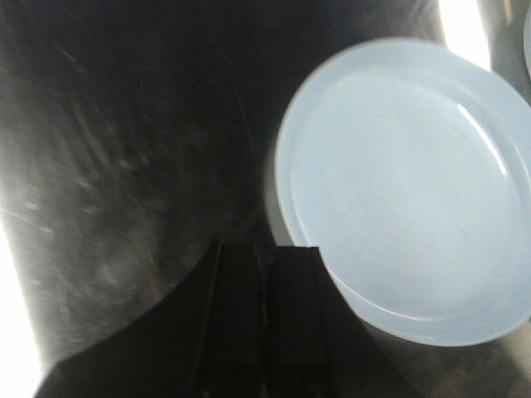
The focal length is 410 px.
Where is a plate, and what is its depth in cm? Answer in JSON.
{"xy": [402, 155], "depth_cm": 26.7}
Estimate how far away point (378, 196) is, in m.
0.257
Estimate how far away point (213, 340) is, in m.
0.078
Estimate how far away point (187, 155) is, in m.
0.248
